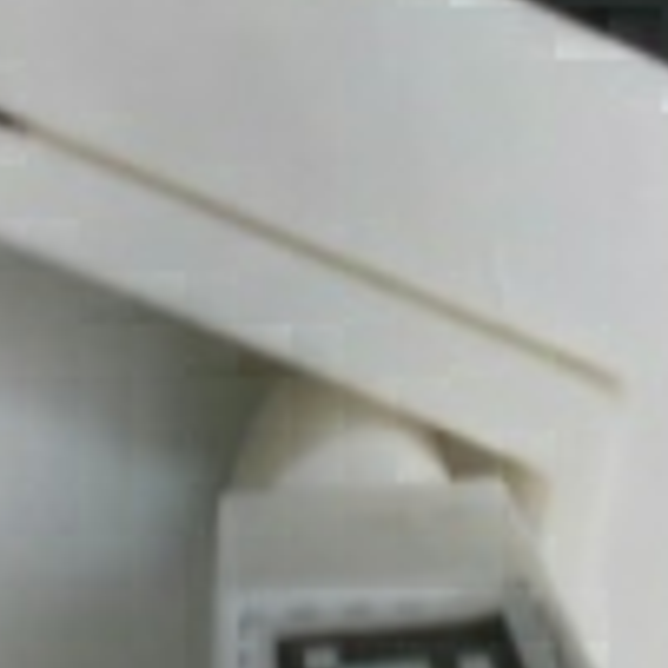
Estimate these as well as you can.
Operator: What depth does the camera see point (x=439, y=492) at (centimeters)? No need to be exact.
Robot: 10 cm.
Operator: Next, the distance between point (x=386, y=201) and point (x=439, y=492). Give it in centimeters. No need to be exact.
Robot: 2 cm.
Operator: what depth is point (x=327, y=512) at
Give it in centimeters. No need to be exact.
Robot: 10 cm.
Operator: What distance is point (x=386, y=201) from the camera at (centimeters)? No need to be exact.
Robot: 11 cm.
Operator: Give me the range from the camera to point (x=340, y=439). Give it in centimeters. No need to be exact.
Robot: 12 cm.
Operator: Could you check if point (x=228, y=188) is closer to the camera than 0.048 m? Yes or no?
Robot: No.
